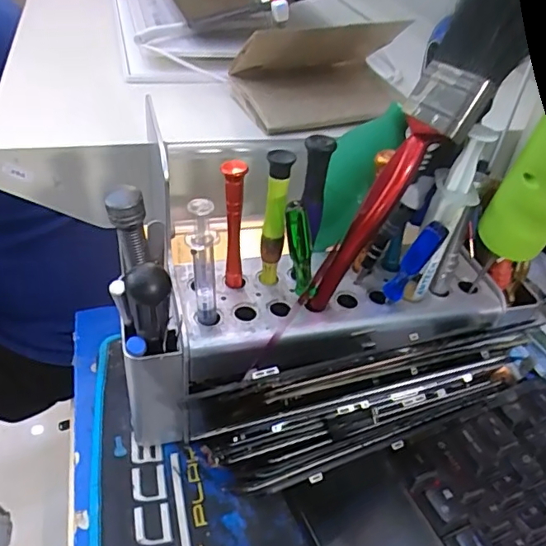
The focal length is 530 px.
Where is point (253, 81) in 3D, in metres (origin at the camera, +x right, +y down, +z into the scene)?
(-0.016, -0.163, 0.452)

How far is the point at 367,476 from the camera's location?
301 mm

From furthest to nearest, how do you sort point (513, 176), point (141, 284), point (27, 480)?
point (27, 480)
point (513, 176)
point (141, 284)

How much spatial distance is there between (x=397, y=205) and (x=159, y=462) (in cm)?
20.5

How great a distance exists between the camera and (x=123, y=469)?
0.313m

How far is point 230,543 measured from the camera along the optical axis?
0.286m

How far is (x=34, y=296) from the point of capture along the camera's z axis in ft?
2.530

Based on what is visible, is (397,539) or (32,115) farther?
(32,115)

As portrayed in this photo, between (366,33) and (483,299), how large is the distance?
0.243m

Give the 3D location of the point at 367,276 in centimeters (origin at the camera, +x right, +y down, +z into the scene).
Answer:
(5.9, 0.2, 33.1)

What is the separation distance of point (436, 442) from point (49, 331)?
65.5 cm

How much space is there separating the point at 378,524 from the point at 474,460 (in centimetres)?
6.8

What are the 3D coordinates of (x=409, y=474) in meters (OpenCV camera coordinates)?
(0.076, 0.112, 0.295)

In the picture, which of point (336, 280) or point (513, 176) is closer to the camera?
point (513, 176)

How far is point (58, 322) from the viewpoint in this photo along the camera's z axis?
80.1cm

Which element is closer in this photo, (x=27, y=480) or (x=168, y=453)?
(x=168, y=453)

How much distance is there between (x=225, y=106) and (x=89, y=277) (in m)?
0.419

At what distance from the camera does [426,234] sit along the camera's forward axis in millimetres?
277

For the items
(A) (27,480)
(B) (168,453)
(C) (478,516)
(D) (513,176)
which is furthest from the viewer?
(A) (27,480)

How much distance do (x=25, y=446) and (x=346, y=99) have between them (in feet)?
3.639

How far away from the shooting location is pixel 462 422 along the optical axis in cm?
32.1

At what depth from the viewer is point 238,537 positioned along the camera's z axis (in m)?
0.289

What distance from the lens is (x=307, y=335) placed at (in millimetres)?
294
